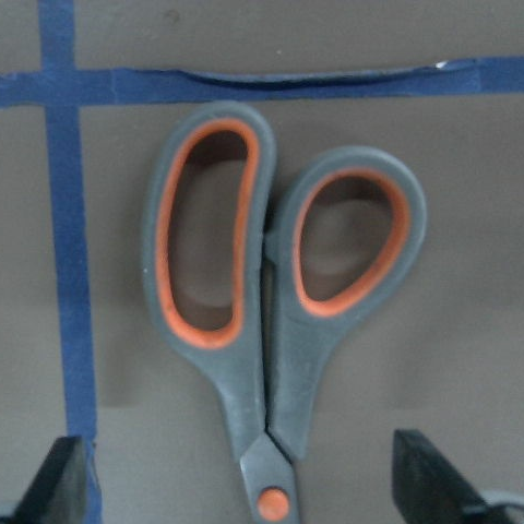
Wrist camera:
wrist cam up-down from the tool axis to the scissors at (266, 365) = 3cm up
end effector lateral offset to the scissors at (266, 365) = 1cm to the right
